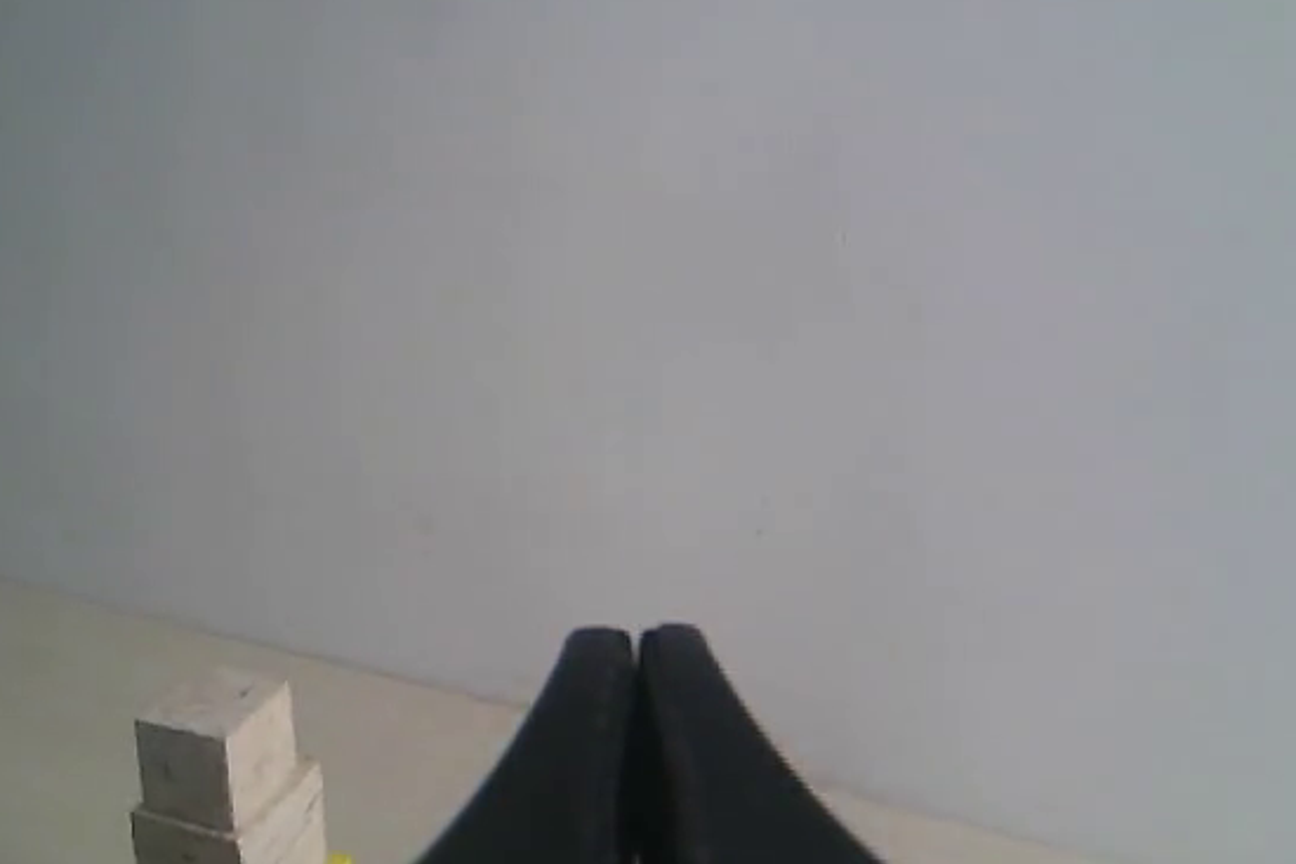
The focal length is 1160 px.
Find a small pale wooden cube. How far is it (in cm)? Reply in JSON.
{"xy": [217, 735], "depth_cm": 40.8}
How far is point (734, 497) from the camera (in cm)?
69.8
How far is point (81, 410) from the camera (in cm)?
89.2
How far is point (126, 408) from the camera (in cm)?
87.3
